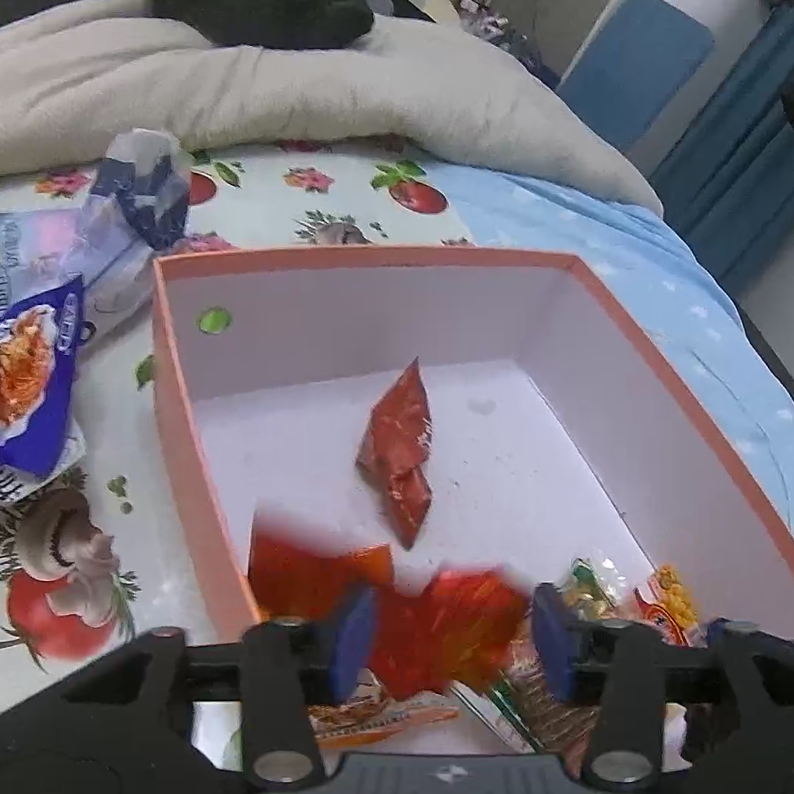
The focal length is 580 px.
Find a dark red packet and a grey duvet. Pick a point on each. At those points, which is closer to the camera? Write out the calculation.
Dark red packet: pixel (402, 450), depth ≈ 34.7 cm
Grey duvet: pixel (226, 82), depth ≈ 46.9 cm
Comparison: 34.7 < 46.9
Closer to the camera: dark red packet
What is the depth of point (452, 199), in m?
0.617
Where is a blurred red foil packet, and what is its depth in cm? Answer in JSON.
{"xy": [448, 634], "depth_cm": 15.3}
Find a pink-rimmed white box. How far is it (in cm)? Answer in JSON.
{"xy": [638, 342], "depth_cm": 38.8}
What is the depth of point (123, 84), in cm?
39.6
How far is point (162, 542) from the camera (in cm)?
29.3
